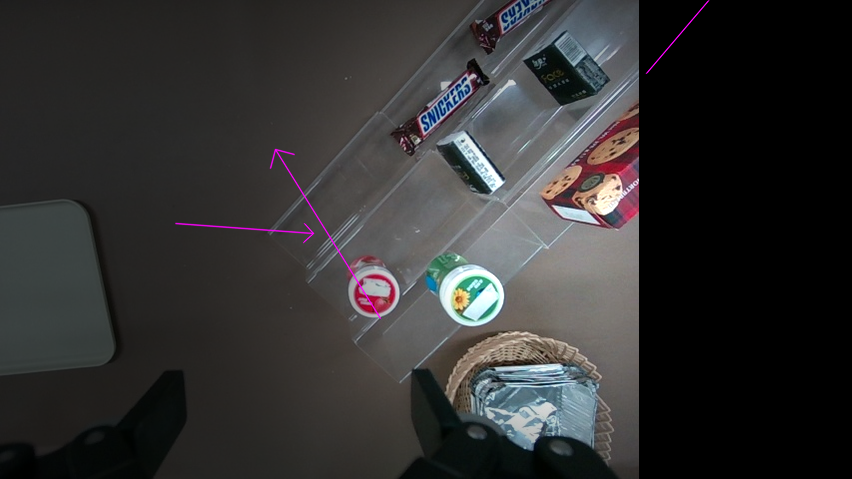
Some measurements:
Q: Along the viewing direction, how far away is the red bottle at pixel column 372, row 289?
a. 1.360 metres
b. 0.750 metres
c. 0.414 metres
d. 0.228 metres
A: c
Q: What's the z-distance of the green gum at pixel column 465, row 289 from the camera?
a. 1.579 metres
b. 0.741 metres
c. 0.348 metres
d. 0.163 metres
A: c
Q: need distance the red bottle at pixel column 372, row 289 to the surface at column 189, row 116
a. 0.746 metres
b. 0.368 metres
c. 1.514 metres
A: b
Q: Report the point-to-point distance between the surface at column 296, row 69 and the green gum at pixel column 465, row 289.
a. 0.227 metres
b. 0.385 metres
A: b
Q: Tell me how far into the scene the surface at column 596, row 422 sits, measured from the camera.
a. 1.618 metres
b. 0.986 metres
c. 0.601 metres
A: c
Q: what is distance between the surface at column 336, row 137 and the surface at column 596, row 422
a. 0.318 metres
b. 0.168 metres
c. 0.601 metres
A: c
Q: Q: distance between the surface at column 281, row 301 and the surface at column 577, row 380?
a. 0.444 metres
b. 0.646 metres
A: a
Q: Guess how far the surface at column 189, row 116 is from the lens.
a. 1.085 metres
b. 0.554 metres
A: b
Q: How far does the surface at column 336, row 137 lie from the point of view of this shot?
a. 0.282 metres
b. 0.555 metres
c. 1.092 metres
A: b
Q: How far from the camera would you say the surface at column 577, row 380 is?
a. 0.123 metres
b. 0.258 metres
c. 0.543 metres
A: c
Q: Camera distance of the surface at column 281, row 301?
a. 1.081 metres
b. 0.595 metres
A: b
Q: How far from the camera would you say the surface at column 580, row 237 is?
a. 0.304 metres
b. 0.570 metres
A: b
